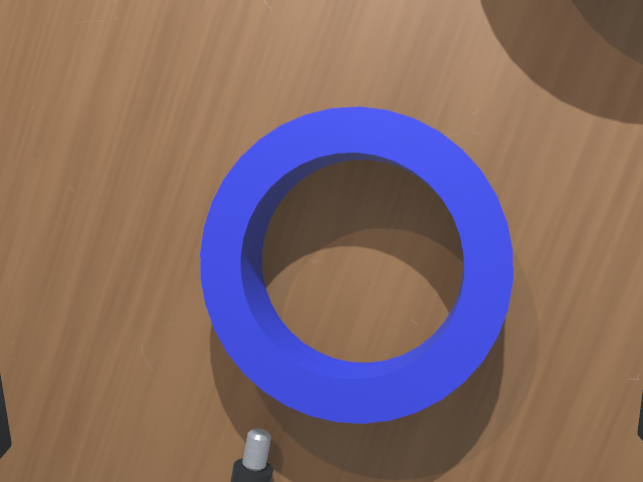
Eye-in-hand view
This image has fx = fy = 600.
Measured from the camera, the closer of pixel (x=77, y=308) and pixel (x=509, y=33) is pixel (x=509, y=33).
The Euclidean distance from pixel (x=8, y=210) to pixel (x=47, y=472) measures 11.3 centimeters.
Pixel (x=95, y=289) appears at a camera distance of 25.0 centimeters.
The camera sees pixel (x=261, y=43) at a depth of 23.1 centimeters.
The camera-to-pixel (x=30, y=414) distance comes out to 25.8 centimeters.
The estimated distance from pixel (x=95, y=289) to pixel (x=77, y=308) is 1.2 centimeters.
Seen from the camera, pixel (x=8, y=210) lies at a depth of 25.7 centimeters.
